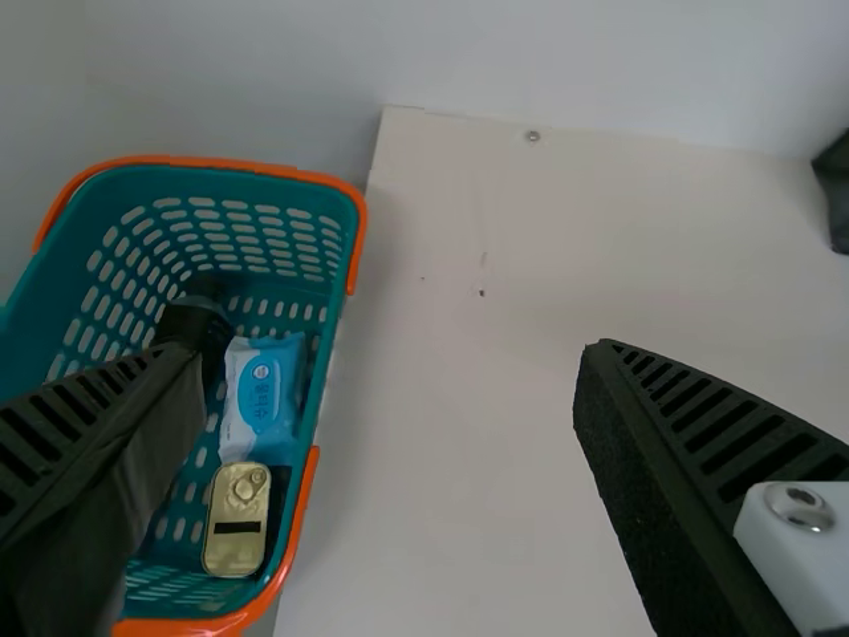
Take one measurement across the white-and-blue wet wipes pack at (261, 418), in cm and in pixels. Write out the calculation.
True span ~ 13.6 cm
Edges: (259, 462), (266, 337)
Span in pixels = sqrt((266 - 259)**2 + (462 - 337)**2) = 125 px
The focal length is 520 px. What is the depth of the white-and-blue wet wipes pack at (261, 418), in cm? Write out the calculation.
Distance from the camera = focal length * true span / span in pixels = 520 * 13.6 / 125 = 56.6 cm
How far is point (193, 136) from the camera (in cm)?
66.6
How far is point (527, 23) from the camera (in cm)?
48.2
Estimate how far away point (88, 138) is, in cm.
66.2
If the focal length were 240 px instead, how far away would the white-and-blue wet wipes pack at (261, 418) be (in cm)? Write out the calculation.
Distance from the camera = focal length * true span / span in pixels = 240 * 13.6 / 125 = 26.1 cm
